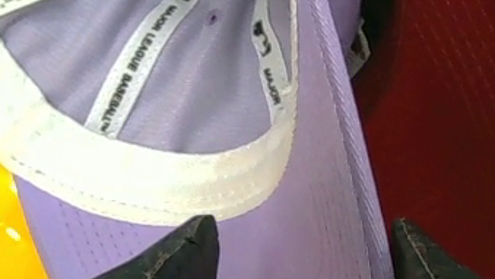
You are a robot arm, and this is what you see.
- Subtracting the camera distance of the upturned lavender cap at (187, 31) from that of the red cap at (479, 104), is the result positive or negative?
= negative
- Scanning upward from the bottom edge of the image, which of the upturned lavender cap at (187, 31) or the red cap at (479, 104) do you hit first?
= the red cap
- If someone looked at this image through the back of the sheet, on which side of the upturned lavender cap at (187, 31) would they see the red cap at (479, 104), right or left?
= left
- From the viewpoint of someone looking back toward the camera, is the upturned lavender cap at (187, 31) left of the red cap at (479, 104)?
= no
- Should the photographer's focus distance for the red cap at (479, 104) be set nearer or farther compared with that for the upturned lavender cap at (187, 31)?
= nearer
